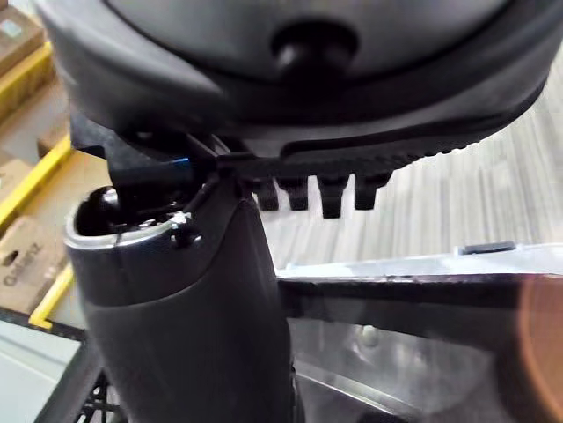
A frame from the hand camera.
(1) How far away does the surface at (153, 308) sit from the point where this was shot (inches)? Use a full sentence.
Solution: From the viewpoint of this photo, the surface at (153, 308) is 2.1 in away.
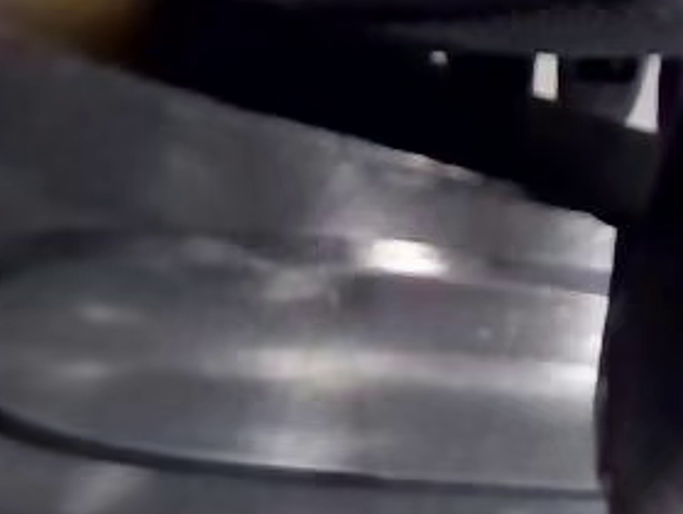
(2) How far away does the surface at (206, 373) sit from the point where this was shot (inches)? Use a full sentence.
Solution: From the viewpoint of this photo, the surface at (206, 373) is 3.8 in away.
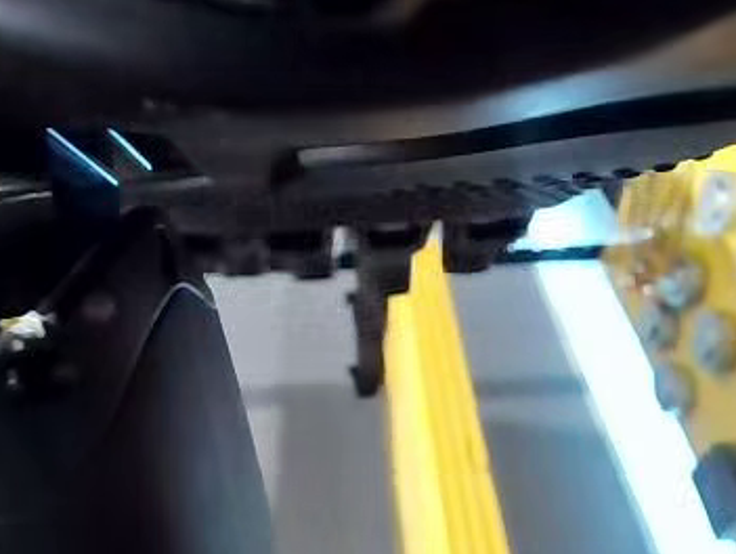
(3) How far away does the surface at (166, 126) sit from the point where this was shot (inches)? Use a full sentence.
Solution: From the viewpoint of this photo, the surface at (166, 126) is 2.4 in away.
